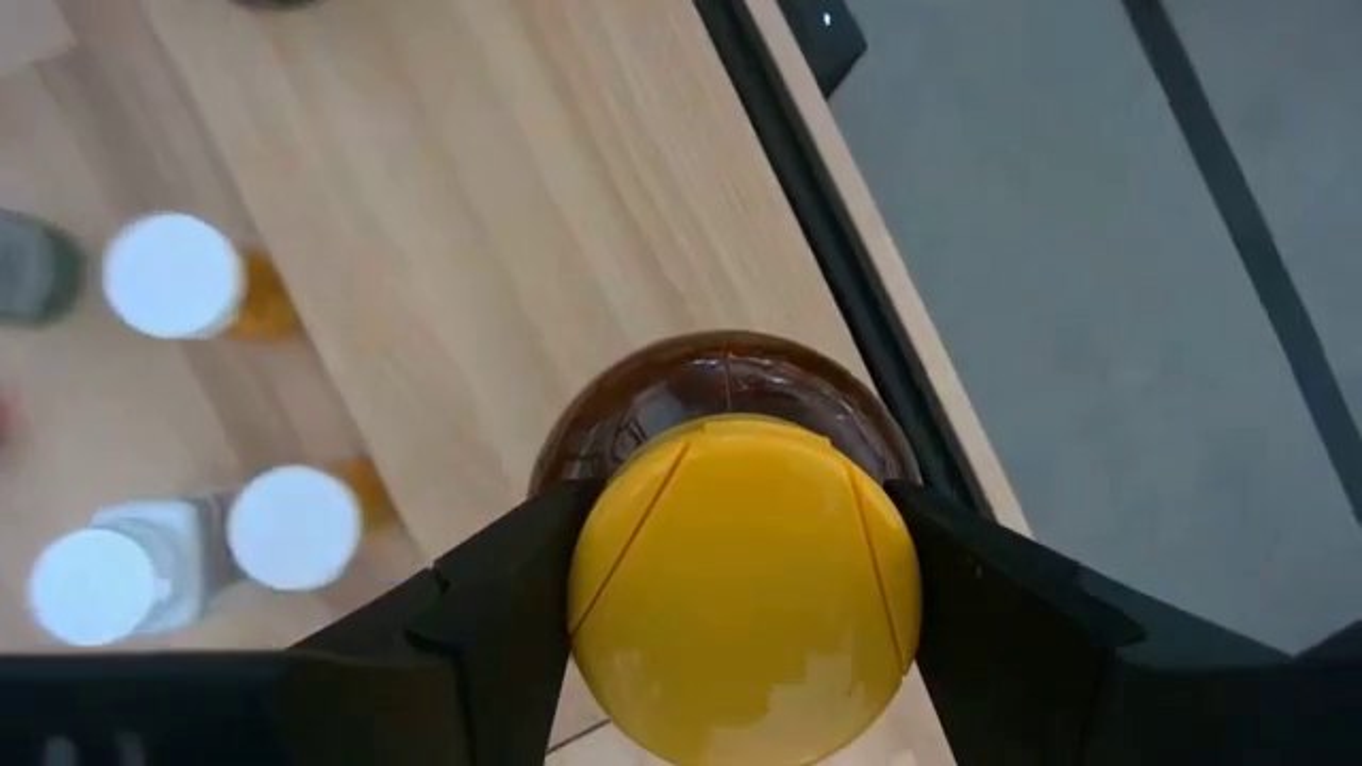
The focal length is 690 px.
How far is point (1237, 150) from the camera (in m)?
1.209
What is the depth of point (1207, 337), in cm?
120.7
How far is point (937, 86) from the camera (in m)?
1.167
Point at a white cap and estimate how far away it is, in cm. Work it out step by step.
Position in the image: (173, 262)
Opposite edges: (103, 275), (243, 275)
Size in the image = 243 - 103 = 140 px
Actual size ≈ 4.9 cm
Distance = focal length · actual size / size in the image = 690 · 4.9 / 140 = 24.2 cm
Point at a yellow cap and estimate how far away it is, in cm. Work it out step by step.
Position in the image: (745, 588)
Opposite edges: (569, 590), (918, 590)
Size in the image = 918 - 569 = 349 px
Actual size ≈ 4.4 cm
Distance = focal length · actual size / size in the image = 690 · 4.4 / 349 = 8.7 cm
